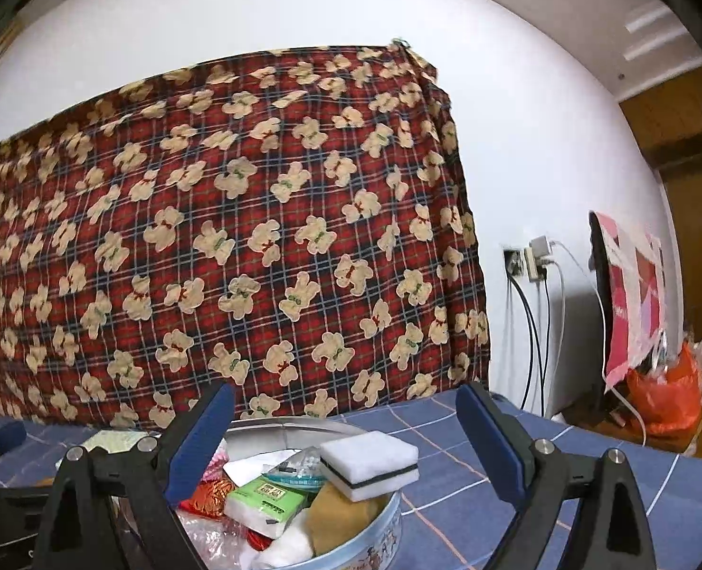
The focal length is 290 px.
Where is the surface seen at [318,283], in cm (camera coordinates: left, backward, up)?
(5.6, -51.0, 0.3)

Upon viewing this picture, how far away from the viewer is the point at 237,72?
0.487 meters

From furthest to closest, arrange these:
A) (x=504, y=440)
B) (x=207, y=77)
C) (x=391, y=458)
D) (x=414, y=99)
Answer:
1. (x=414, y=99)
2. (x=207, y=77)
3. (x=391, y=458)
4. (x=504, y=440)

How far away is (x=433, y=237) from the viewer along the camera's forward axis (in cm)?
59.0

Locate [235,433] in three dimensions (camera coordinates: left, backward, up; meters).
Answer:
(0.148, -0.319, -0.189)

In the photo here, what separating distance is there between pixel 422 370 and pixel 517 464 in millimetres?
517

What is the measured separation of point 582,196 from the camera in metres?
0.795

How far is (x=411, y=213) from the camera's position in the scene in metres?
0.580

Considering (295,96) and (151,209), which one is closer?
(151,209)

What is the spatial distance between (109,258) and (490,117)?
39.78 inches

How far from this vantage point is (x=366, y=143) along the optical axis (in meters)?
0.561

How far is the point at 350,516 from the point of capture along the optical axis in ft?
0.455

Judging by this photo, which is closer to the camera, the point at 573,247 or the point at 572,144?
the point at 573,247

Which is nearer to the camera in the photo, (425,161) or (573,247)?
(425,161)

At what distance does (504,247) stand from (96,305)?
35.01 inches

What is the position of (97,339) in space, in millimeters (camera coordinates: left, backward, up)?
(443, -360, -87)

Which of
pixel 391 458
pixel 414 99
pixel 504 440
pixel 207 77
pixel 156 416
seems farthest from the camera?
pixel 414 99

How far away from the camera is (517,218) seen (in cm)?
68.6

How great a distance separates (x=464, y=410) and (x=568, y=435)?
333 millimetres

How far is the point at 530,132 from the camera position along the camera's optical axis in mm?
751

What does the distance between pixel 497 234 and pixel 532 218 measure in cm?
17.0

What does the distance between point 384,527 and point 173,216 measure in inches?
19.90

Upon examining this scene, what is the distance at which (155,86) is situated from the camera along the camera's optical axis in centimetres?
41.4
